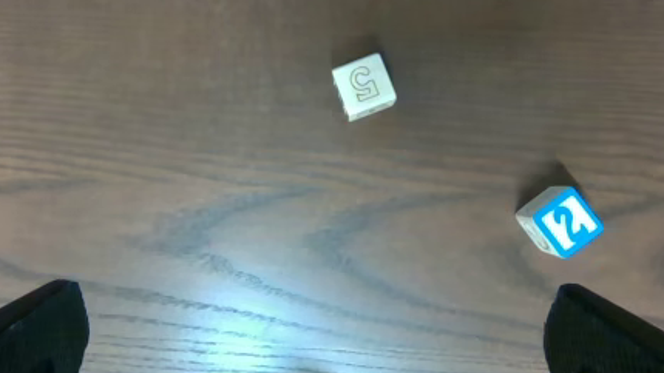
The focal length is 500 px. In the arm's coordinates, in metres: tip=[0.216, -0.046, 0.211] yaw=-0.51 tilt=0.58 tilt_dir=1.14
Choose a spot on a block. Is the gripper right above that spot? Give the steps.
Block: at (559, 221)
Where the gripper would land: (327, 229)
Offset right in the picture ~ 0.129 m
Offset up in the picture ~ 0.008 m
Picture right, in the arm's axes = (cos(yaw), sin(yaw)) = (cos(-0.51), sin(-0.51)) = (0.873, -0.488)
Picture up, in the arm's axes = (-sin(yaw), cos(yaw)) = (0.488, 0.873)
Move = offset right * picture right + offset up * picture up = 0.129 * (0.873, -0.488) + 0.008 * (0.488, 0.873) = (0.117, -0.056) m
New position = tip + move = (0.216, -0.046) + (0.117, -0.056) = (0.333, -0.102) m
Length of the move = sqrt(0.117**2 + (-0.056)**2) = 0.130 m
Lined up (within 0.02 m)? 0.130 >= 0.02, so no
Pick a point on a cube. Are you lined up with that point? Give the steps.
Cube: at (363, 84)
Where the gripper would land: (327, 229)
Offset right in the picture ~ 0.022 m
Offset up in the picture ~ 0.087 m
Picture right, in the arm's axes = (cos(yaw), sin(yaw)) = (cos(-0.51), sin(-0.51)) = (0.873, -0.488)
Picture up, in the arm's axes = (-sin(yaw), cos(yaw)) = (0.488, 0.873)
Move = offset right * picture right + offset up * picture up = 0.022 * (0.873, -0.488) + 0.087 * (0.488, 0.873) = (0.062, 0.065) m
New position = tip + move = (0.216, -0.046) + (0.062, 0.065) = (0.278, 0.019) m
Length of the move = sqrt(0.062**2 + 0.065**2) = 0.090 m
Lined up (within 0.02 m)? 0.090 >= 0.02, so no
